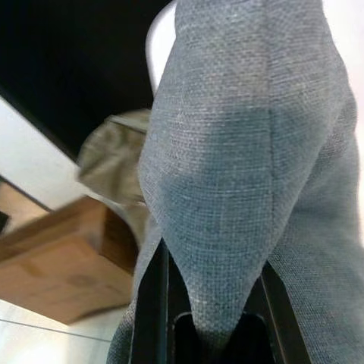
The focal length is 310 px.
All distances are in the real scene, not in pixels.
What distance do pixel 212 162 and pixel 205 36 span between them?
26 millimetres

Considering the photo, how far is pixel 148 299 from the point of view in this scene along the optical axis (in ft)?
0.215

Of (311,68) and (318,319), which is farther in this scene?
(318,319)

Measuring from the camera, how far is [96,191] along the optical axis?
0.609 metres

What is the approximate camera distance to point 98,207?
0.873 m

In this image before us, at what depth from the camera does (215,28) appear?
0.061 metres

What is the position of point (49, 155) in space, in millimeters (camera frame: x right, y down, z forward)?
(-366, -72, 838)

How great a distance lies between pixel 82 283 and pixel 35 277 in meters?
0.127

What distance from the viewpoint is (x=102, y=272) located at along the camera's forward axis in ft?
2.745

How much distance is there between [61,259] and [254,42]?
84.2 cm

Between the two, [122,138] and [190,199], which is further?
[122,138]

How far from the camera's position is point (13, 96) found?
717 millimetres

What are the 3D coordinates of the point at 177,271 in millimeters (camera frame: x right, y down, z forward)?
(-1, 20, 71)

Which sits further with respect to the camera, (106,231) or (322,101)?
(106,231)

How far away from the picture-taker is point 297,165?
0.061 metres

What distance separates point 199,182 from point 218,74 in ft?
0.071

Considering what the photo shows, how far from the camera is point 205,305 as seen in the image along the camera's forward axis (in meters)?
0.061

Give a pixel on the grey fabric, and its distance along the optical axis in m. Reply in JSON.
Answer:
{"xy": [237, 189], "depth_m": 0.059}
